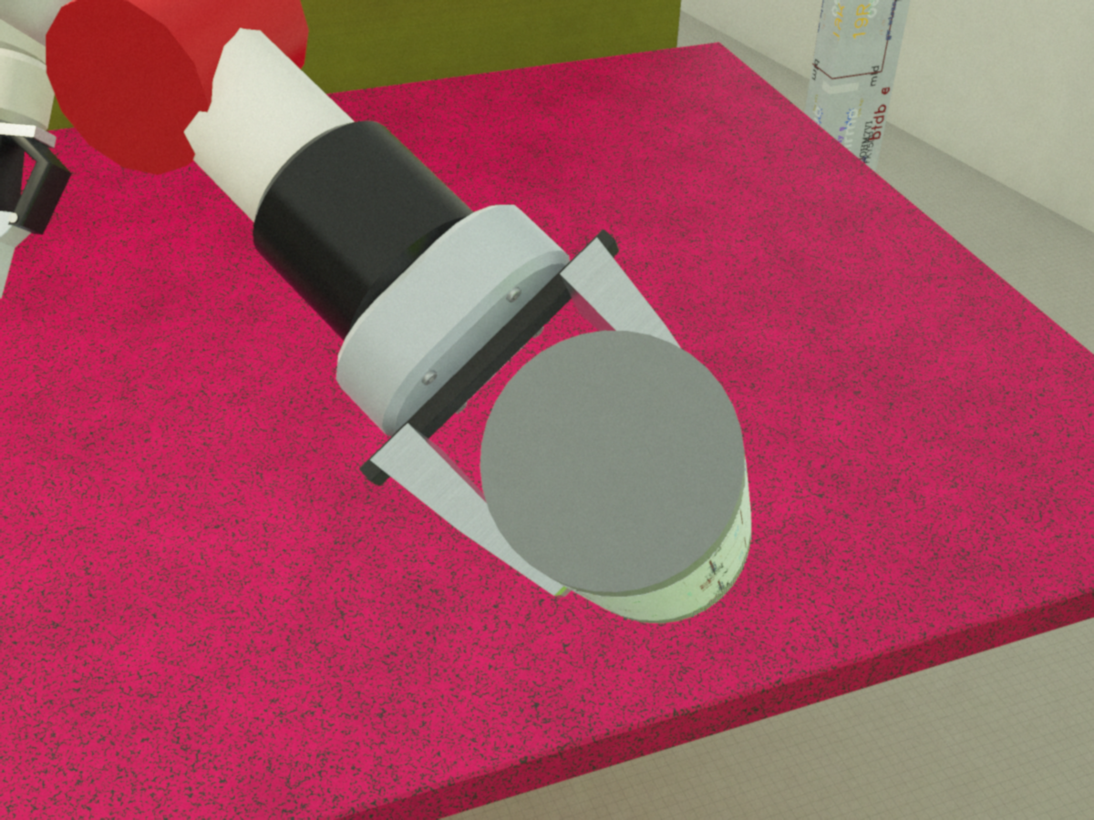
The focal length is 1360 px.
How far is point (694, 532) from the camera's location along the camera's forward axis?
0.297 m

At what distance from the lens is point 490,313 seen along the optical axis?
0.391 m

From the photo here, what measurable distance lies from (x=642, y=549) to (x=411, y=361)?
0.115 metres

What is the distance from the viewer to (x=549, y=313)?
1.341 feet

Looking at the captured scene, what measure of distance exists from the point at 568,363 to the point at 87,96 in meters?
0.213

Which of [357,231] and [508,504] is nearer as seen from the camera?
[508,504]

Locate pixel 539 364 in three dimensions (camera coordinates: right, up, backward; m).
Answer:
(-0.002, 0.010, -0.311)

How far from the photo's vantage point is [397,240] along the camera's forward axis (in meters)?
0.392

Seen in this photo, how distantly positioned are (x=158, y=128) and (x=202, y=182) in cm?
77.7

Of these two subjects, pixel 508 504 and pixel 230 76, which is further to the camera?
pixel 230 76

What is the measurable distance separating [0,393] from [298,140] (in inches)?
23.96

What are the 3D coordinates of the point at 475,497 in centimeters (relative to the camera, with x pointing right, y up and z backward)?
(-2.0, -2.5, -38.6)

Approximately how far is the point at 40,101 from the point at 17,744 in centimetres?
32.6

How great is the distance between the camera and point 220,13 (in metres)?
0.425

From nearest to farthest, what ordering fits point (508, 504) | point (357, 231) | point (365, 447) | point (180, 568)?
1. point (508, 504)
2. point (357, 231)
3. point (180, 568)
4. point (365, 447)

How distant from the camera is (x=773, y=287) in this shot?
107.3 centimetres

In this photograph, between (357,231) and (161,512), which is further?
(161,512)

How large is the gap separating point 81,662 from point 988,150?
9.154 feet

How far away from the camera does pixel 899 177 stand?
3.127m

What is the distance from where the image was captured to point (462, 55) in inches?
58.44

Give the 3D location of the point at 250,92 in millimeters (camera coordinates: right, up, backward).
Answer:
(-91, 97, -416)

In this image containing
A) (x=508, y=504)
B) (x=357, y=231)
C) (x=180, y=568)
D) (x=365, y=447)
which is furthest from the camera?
(x=365, y=447)

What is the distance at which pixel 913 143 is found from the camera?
3.265 m
